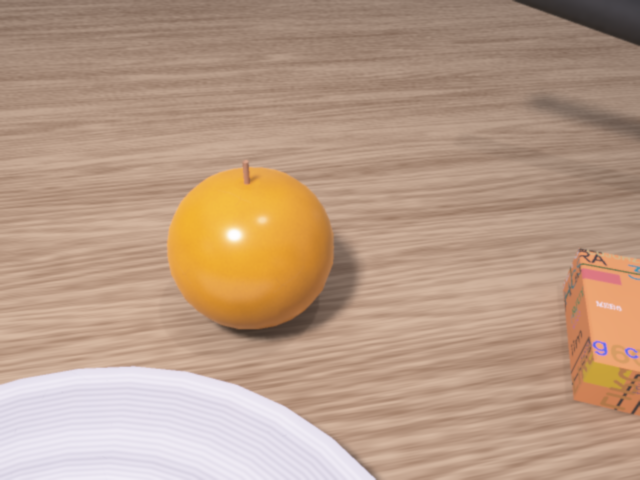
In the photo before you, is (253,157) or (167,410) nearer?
(167,410)

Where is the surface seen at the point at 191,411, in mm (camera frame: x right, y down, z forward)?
(-48, 64, 194)

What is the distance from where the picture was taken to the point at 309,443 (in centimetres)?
18.2

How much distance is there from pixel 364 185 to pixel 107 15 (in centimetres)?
47.0

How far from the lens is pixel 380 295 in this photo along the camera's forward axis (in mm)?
265

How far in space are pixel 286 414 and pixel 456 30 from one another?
1.803 ft

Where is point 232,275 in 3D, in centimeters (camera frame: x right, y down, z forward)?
(-3.4, 1.4, 20.4)

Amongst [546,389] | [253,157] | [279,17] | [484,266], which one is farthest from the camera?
[279,17]

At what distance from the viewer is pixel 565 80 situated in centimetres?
49.6

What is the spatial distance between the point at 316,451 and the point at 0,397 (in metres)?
0.119

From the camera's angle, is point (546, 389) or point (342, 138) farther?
point (342, 138)

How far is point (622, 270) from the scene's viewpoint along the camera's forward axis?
24.3 cm

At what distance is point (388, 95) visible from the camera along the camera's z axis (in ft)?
1.514

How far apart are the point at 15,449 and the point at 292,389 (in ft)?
0.337

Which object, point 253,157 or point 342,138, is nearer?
point 253,157

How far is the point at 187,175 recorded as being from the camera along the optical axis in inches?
13.85

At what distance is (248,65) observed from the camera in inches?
20.17

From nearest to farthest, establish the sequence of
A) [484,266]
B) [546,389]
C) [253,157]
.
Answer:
[546,389]
[484,266]
[253,157]

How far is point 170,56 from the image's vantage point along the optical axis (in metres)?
0.528

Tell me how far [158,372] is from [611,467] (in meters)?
0.175

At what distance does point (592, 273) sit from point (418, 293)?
8.0 cm

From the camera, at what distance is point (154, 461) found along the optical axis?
18.4 cm

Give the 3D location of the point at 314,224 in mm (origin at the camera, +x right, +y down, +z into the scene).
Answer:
(-2, -6, 218)
